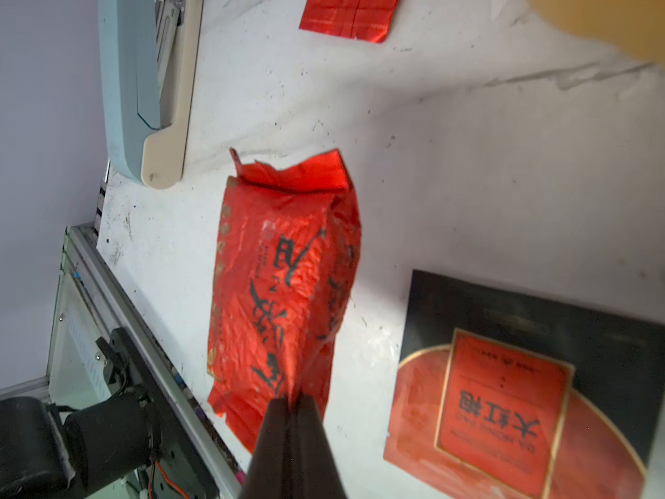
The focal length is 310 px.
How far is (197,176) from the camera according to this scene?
23.8cm

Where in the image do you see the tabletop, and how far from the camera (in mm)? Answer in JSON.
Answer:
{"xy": [471, 162], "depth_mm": 137}

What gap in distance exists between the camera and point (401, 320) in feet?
0.51

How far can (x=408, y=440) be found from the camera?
0.15 m

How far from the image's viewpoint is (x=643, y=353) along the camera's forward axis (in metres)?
0.12

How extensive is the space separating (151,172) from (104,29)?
96 millimetres

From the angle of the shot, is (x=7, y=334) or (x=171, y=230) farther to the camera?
(x=7, y=334)

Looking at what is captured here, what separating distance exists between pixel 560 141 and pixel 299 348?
116mm

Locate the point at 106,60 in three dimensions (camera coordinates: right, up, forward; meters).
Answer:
(-0.165, 0.129, 0.198)

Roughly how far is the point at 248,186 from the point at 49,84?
42.3 centimetres

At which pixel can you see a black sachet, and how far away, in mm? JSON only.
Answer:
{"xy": [519, 398], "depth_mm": 130}

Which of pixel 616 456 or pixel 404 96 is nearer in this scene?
pixel 616 456

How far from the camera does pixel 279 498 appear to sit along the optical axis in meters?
0.06

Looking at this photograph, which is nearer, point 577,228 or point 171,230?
point 577,228

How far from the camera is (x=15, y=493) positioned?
169mm

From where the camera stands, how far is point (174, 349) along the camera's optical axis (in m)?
0.27

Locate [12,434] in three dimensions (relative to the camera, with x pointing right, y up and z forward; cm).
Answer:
(-21.9, -11.9, 18.3)

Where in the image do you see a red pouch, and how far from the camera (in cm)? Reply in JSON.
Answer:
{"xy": [282, 280], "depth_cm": 8.5}

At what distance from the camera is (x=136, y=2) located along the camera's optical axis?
0.623 ft

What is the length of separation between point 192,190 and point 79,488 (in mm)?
222
